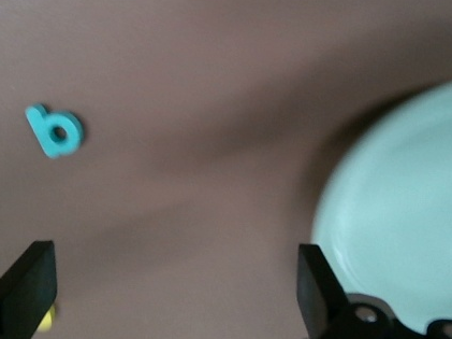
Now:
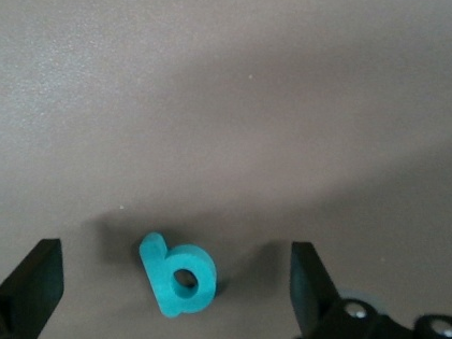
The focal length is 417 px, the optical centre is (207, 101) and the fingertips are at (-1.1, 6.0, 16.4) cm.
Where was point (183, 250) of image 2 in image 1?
[56, 112]
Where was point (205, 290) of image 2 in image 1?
[74, 139]
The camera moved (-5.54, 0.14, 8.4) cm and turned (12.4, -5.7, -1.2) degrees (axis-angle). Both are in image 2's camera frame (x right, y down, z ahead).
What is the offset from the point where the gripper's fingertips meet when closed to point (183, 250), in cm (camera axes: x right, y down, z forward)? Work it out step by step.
Same point in image 1: (56, 112)
Lens distortion: small
With the camera's turn undone = (56, 112) rotated by (-12.4, 5.7, 1.2) degrees = (97, 200)
Disparity in x = 97 − 183 = -86 px
Pixels from centre = 97 − 207 = -110 px
Depth = (focal length × move right − pixels from centre × move ahead) ÷ disparity = (417 × (-5.54) − (-110) × 8.4) ÷ (-86) = (-2310.18 − (-924)) ÷ (-86) = -1386.18 ÷ (-86) = 16.1 cm
Right of the camera = (x − centre x) × depth ÷ focal length = (183 − 207) × 16.1 ÷ 417 = -0.9 cm
Down from the camera = (y − centre y) × depth ÷ focal length = (250 − 101) × 16.1 ÷ 417 = 5.8 cm
Offset = (right, down, depth) − fingertips = (-0.9, 5.8, 16.1) − (-1.1, 6.0, 16.4) = (0.2, -0.2, -0.3) cm
If I closed now, would that point be between the fingertips? yes
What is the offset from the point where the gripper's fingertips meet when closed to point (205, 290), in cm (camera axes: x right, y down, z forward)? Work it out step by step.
Same point in image 1: (74, 139)
Lens distortion: small
With the camera's turn undone = (74, 139) rotated by (-12.4, 5.7, 1.2) degrees = (112, 229)
Disparity in x = 112 − 205 = -93 px
Pixels from centre = 112 − 207 = -95 px
Depth = (focal length × move right − pixels from centre × move ahead) ÷ disparity = (417 × (-5.54) − (-95) × 8.4) ÷ (-93) = (-2310.18 − (-798)) ÷ (-93) = -1512.18 ÷ (-93) = 16.3 cm
Right of the camera = (x − centre x) × depth ÷ focal length = (205 − 207) × 16.3 ÷ 417 = -0.1 cm
Down from the camera = (y − centre y) × depth ÷ focal length = (290 − 101) × 16.3 ÷ 417 = 7.4 cm
Offset = (right, down, depth) − fingertips = (-0.1, 7.4, 16.3) − (-1.1, 6.0, 16.4) = (1.0, 1.4, -0.1) cm
If I closed now, would that point be between the fingertips? maybe
